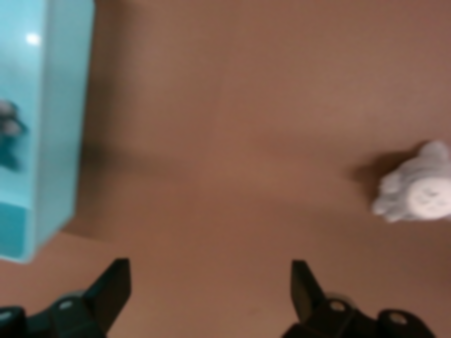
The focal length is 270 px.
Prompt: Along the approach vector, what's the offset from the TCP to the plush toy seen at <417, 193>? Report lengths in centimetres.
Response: About 15.4 centimeters.

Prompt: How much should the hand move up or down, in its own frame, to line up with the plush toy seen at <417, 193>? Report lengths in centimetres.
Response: 2.3 centimeters up.

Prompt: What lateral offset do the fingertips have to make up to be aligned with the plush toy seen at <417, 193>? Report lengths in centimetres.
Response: 23.1 centimeters to the right.

